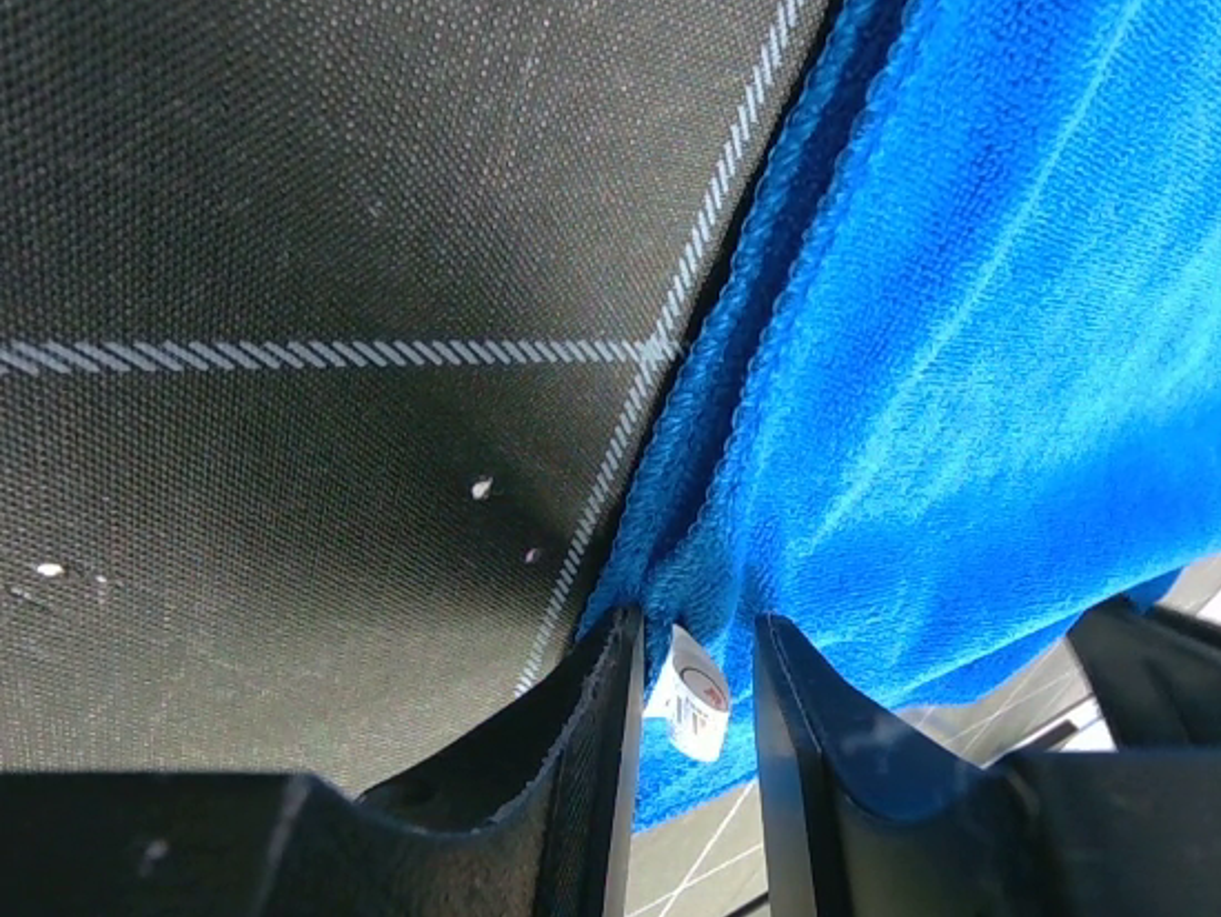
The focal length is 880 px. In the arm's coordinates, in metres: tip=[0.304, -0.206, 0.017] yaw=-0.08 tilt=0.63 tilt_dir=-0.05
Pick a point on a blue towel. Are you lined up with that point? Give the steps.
Blue towel: at (1082, 234)
Where the gripper would land if lowered straight down: (691, 622)
Error right in the picture ~ 0.081 m
Error up in the picture ~ 0.047 m
Picture right, in the arm's axes = (cos(yaw), sin(yaw)) = (cos(-0.08), sin(-0.08)) = (0.997, -0.080)
Picture up, in the arm's axes = (-sin(yaw), cos(yaw)) = (0.080, 0.997)
Move = error right * picture right + error up * picture up = 0.081 * (0.997, -0.080) + 0.047 * (0.080, 0.997) = (0.085, 0.040) m
Target = tip + move = (0.304, -0.206) + (0.085, 0.040) = (0.389, -0.166) m
Length of the move = sqrt(0.085**2 + 0.040**2) = 0.094 m
Lined up (within 0.02 m)? 0.094 >= 0.02, so no
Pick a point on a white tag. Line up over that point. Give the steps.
White tag: at (689, 696)
Where the gripper would land if lowered straight down: (691, 622)
Error right in the picture ~ -0.007 m
Error up in the picture ~ -0.006 m
Picture right, in the arm's axes = (cos(yaw), sin(yaw)) = (cos(-0.08), sin(-0.08)) = (0.997, -0.080)
Picture up, in the arm's axes = (-sin(yaw), cos(yaw)) = (0.080, 0.997)
Move = error right * picture right + error up * picture up = -0.007 * (0.997, -0.080) + (-0.006) * (0.080, 0.997) = (-0.007, -0.005) m
Target = tip + move = (0.304, -0.206) + (-0.007, -0.005) = (0.297, -0.211) m
Length of the move = sqrt((-0.007)**2 + (-0.005)**2) = 0.009 m
Lined up to begin with (within 0.02 m)? 0.009 < 0.02, so yes
